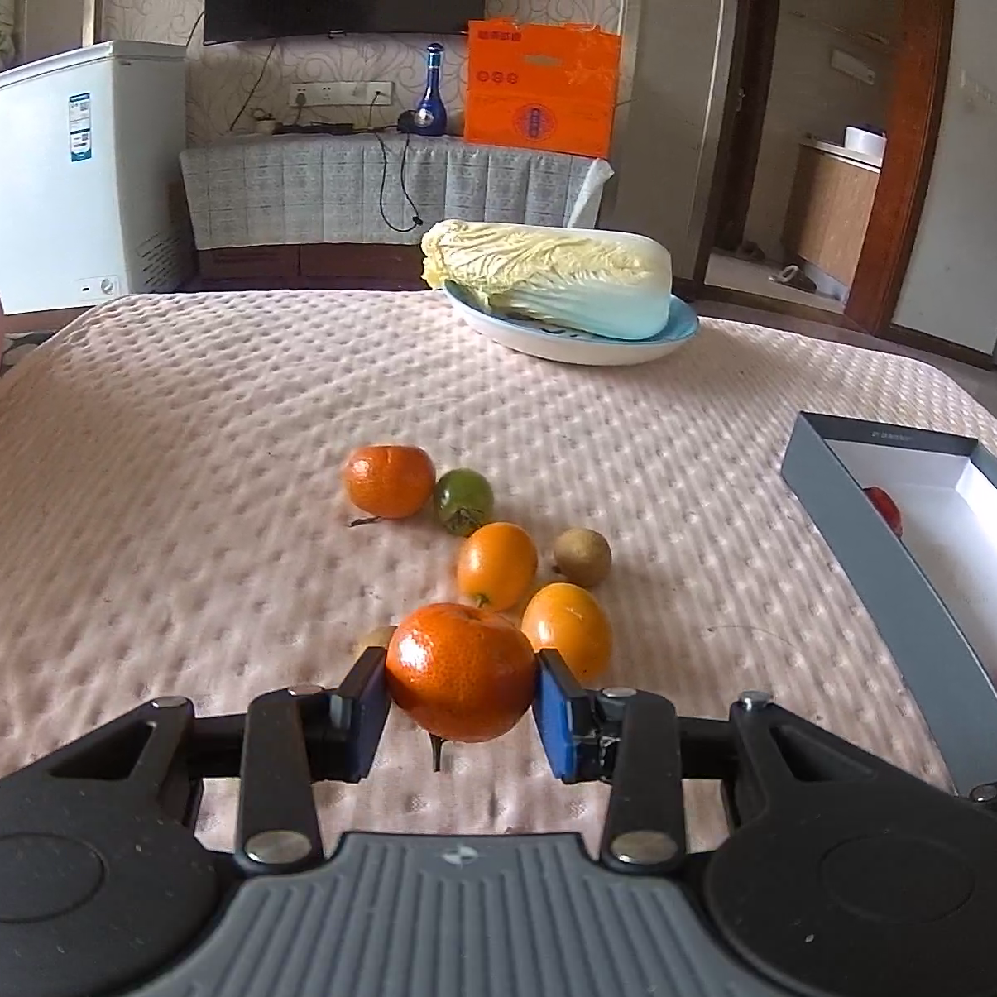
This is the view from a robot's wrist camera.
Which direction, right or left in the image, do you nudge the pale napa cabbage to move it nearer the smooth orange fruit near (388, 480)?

left

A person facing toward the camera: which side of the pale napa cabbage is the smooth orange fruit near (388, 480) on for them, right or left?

right

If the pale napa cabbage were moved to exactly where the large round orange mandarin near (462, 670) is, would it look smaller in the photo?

no

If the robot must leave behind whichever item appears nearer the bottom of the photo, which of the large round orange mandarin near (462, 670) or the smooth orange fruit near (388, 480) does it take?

the smooth orange fruit

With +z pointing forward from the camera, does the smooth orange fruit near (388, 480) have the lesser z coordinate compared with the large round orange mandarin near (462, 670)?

no

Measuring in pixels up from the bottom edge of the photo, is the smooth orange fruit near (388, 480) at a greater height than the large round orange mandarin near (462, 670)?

yes

